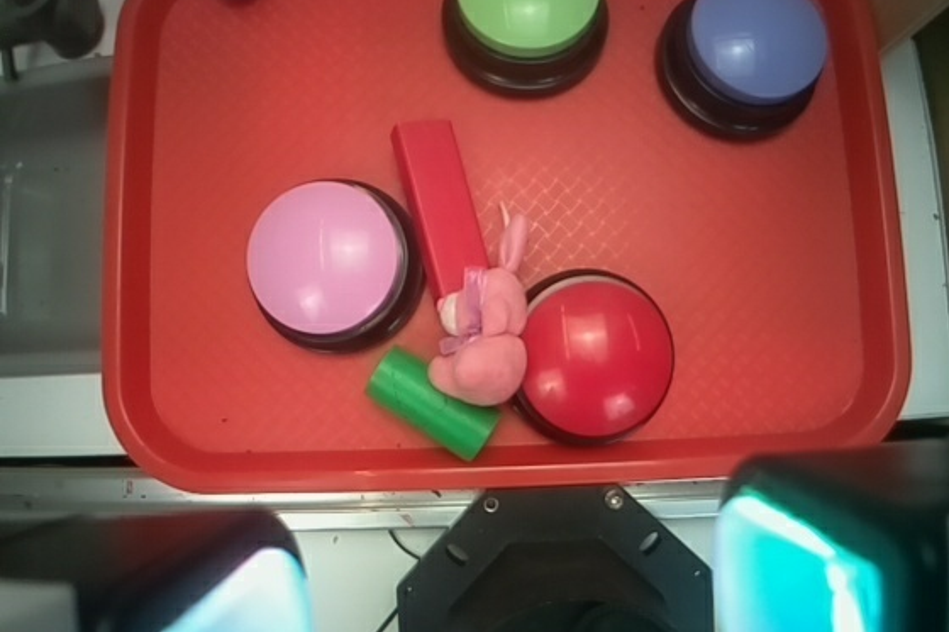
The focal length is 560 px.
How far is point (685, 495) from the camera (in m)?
0.28
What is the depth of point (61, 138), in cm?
28.8
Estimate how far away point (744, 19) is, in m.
0.26
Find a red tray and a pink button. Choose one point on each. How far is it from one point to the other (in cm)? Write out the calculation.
Red tray: at (172, 441), depth ≈ 27.4 cm
Pink button: at (326, 258), depth ≈ 25.1 cm
Gap in the image plane ≈ 12.4 cm
Depth gap = 27.4 − 25.1 = 2.3 cm
Distance = √(gap in the image plane² + depth gap²) = √(12.4² + 2.3²) = 12.6 cm
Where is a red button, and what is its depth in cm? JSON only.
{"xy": [593, 356], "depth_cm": 25.1}
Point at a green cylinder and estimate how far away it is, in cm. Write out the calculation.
Location: (432, 404)
Opposite edges: (377, 366), (487, 439)
Size in pixels = √((487 − 377)² + (439 − 366)²) = 132 px
Physical size ≈ 6.0 cm
Distance from the camera = focal length × physical size ÷ size in pixels = 560 × 6.0 ÷ 132 = 25.5 cm
